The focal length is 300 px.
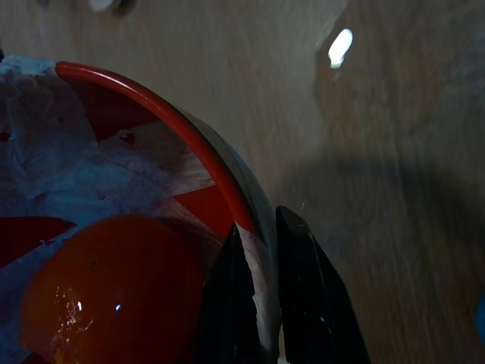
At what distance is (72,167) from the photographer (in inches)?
5.25

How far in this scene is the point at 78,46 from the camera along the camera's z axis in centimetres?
31.8

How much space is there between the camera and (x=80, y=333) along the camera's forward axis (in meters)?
0.092

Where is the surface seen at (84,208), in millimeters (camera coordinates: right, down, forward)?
(-75, 12, 144)

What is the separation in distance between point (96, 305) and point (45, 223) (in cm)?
7.1

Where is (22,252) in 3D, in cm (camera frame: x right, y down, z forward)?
(-10.3, 3.3, 14.1)

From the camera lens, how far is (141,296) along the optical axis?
0.328 feet

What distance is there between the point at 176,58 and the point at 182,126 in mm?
188

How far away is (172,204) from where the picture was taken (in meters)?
0.138

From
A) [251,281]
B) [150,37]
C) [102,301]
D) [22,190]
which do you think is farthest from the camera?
[150,37]

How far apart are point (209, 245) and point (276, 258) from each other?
60 millimetres

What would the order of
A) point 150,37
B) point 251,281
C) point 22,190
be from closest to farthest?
1. point 251,281
2. point 22,190
3. point 150,37

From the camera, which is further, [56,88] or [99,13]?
[99,13]

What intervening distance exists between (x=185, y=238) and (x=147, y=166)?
3.5 centimetres

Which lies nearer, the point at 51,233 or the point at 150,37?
the point at 51,233

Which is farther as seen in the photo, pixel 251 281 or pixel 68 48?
pixel 68 48

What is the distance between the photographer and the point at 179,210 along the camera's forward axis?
0.137m

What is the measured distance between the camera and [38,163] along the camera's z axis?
12.7cm

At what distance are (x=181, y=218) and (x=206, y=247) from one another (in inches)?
0.70

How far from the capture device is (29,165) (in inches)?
4.99

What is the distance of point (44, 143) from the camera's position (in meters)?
0.120

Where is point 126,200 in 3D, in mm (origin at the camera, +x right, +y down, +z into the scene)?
(-54, 8, 141)

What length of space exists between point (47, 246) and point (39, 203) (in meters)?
0.021
